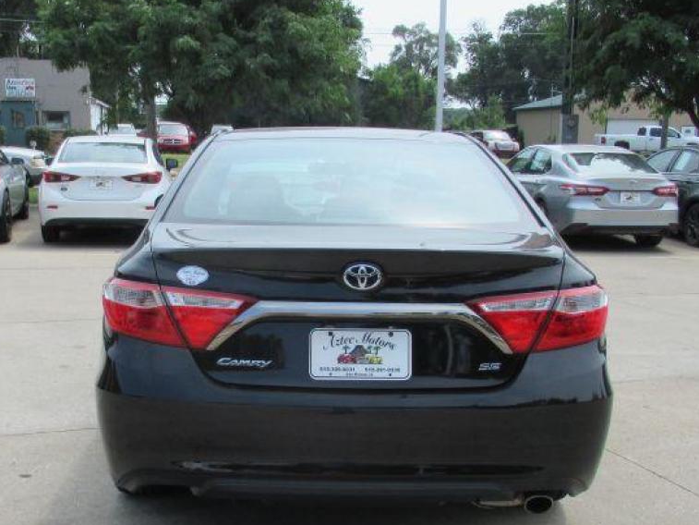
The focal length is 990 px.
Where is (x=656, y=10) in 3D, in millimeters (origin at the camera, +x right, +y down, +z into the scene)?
(5676, -4638, 19000)

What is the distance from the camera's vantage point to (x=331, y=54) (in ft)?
63.3

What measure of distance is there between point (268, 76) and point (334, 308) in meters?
16.3

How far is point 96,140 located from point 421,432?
11.3m

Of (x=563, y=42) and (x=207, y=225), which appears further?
(x=563, y=42)

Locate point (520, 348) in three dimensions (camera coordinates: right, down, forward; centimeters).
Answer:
(55, 28, 318)

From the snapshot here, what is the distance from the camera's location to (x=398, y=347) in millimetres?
3105

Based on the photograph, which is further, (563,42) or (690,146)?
(563,42)

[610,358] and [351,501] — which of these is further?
[610,358]

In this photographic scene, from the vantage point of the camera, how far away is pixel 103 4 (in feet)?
64.1

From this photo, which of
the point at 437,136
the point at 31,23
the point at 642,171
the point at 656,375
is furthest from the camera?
the point at 31,23

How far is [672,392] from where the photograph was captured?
615 centimetres

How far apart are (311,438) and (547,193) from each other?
11.4 metres

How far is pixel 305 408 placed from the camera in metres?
3.04

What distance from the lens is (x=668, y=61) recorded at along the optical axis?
730 inches

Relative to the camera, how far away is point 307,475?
3.08 meters

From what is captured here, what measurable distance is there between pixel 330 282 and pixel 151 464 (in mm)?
831

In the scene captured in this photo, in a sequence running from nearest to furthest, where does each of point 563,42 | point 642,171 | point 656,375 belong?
point 656,375, point 642,171, point 563,42

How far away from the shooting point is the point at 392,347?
3104 mm

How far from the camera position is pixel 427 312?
3097mm

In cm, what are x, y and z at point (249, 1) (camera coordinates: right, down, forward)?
(-192, -497, 1929)

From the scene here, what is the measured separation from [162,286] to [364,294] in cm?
65

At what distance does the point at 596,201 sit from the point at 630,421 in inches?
326
